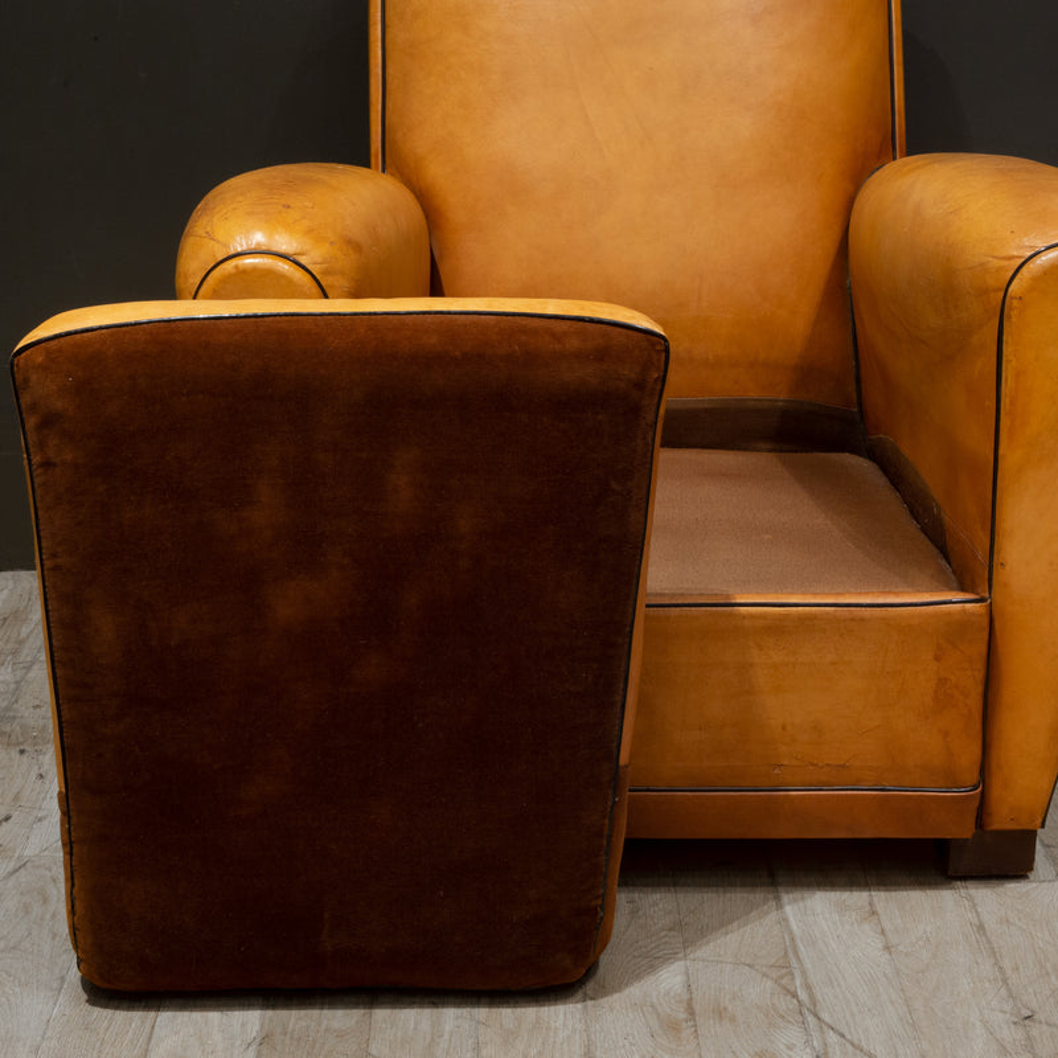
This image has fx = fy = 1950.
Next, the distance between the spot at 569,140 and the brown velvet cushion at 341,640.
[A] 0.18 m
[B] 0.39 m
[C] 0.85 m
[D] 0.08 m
[C]
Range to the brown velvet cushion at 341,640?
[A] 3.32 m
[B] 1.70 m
[B]
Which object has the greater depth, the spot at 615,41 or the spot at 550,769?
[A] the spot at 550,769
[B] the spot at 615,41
[B]
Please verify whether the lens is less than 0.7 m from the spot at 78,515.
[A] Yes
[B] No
[B]
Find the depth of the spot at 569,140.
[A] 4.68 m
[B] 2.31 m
[B]
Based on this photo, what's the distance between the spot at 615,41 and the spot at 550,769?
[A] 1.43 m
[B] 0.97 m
[B]
